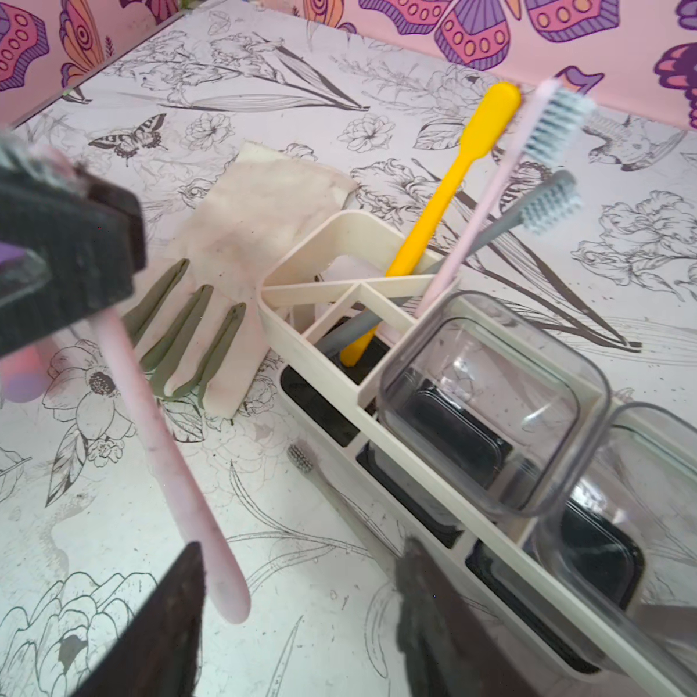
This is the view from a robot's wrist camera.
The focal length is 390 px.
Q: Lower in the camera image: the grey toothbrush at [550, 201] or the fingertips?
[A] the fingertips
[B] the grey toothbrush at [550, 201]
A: A
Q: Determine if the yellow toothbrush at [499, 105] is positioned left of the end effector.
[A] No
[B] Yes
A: A
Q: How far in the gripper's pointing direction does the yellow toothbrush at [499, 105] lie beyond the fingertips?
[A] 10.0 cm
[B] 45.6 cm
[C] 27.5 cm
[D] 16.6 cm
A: A
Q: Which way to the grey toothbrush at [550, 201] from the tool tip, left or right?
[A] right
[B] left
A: A
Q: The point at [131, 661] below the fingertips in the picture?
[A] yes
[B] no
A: A
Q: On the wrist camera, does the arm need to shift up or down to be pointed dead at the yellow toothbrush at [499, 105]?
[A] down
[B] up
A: B
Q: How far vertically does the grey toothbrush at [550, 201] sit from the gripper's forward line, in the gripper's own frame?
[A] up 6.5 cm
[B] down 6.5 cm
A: A
